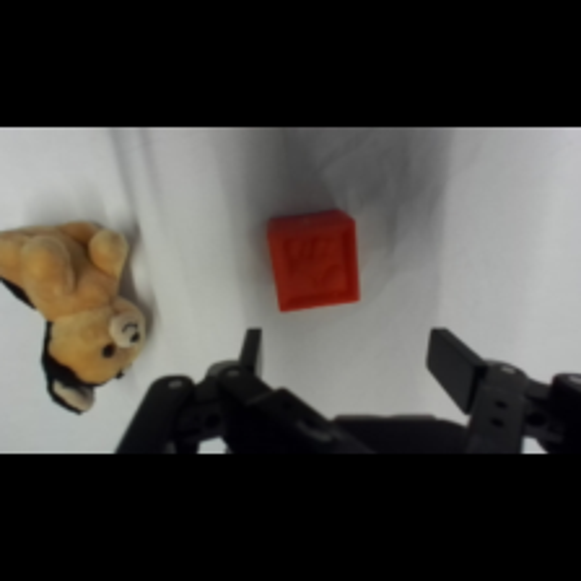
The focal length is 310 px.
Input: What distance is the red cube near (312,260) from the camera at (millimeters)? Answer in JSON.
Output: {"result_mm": 201}
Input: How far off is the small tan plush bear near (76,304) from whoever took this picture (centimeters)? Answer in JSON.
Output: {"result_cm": 20.8}
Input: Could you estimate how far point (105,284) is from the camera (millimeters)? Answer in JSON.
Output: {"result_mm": 223}
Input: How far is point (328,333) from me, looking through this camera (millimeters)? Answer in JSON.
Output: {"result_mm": 273}
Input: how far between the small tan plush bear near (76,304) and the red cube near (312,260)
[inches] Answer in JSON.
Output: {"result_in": 6.3}
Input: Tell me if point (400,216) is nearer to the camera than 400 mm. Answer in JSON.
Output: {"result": true}
